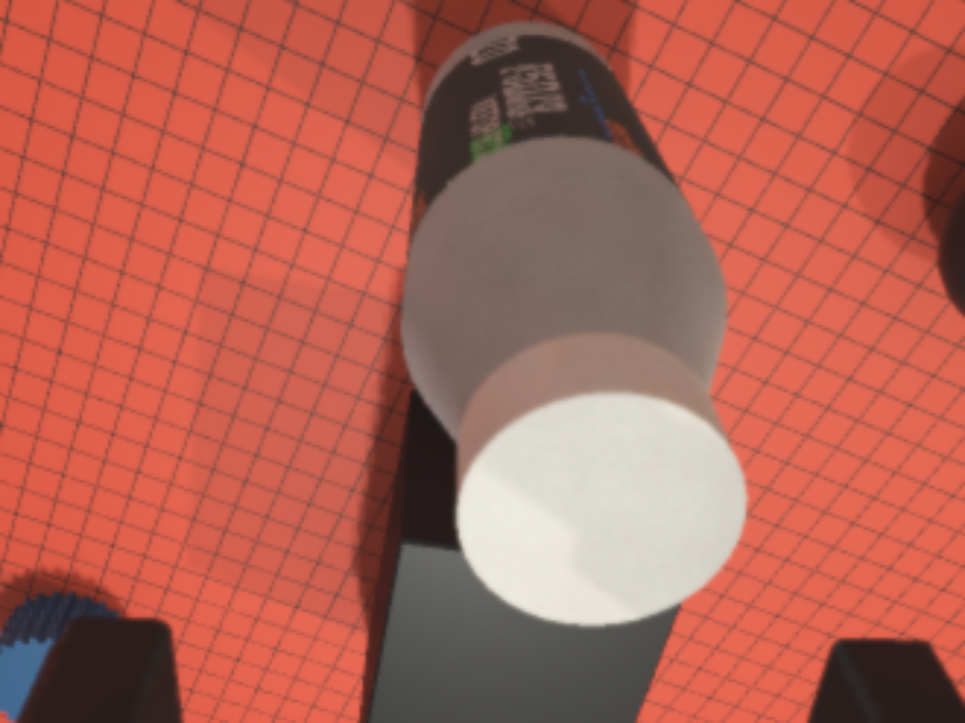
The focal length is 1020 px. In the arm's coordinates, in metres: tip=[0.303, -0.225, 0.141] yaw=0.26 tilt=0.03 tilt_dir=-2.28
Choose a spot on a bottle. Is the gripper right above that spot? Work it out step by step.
Bottle: pixel (559, 282)
Where the gripper would land: (485, 462)
Offset right in the image: about 0.007 m
Offset up in the image: about 0.032 m
Image right, in the arm's axes = (cos(yaw), sin(yaw)) = (cos(0.26), sin(0.26)) = (0.966, 0.257)
Image up, in the arm's axes = (-sin(yaw), cos(yaw)) = (-0.257, 0.966)
Move = offset right * image right + offset up * image up = 0.007 * (0.966, 0.257) + 0.032 * (-0.257, 0.966) = (-0.001, 0.033) m
Target = tip + move = (0.303, -0.225) + (-0.001, 0.033) = (0.302, -0.192) m
Length of the move = sqrt((-0.001)^2 + 0.033^2) = 0.033 m
Lined up (within 0.02 m)? 0.033 >= 0.02, so no
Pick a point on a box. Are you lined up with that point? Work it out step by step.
Box: pixel (483, 677)
Where the gripper would land: (485, 462)
Offset right in the image: about 0.006 m
Offset up in the image: about -0.090 m
Image right, in the arm's axes = (cos(yaw), sin(yaw)) = (cos(0.26), sin(0.26)) = (0.966, 0.257)
Image up, in the arm's axes = (-sin(yaw), cos(yaw)) = (-0.257, 0.966)
Move = offset right * image right + offset up * image up = 0.006 * (0.966, 0.257) + (-0.090) * (-0.257, 0.966) = (0.029, -0.085) m
Target = tip + move = (0.303, -0.225) + (0.029, -0.085) = (0.332, -0.310) m
Length of the move = sqrt(0.029^2 + (-0.085)^2) = 0.090 m
Lined up (within 0.02 m)? 0.090 >= 0.02, so no
